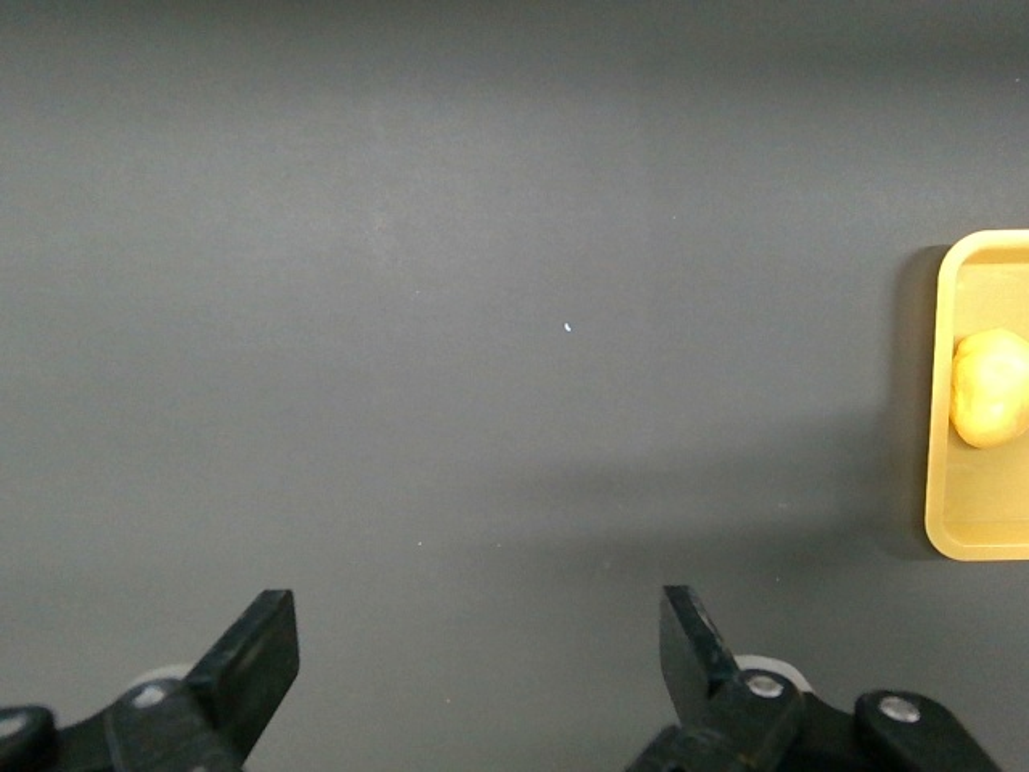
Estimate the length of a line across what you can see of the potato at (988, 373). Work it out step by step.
Actual size ≈ 9.2 cm
Opposite edges: (988, 330), (988, 447)
Apparent size = 447 - 330 = 117 px
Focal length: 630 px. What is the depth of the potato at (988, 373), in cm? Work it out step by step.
Depth = focal length · actual size / apparent size = 630 · 9.2 / 117 = 49.5 cm
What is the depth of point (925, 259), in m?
0.503
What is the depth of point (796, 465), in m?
0.522
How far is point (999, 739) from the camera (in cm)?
55.0
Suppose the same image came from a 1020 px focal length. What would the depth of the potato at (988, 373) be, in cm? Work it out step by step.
Depth = focal length · actual size / apparent size = 1020 · 9.2 / 117 = 80.2 cm
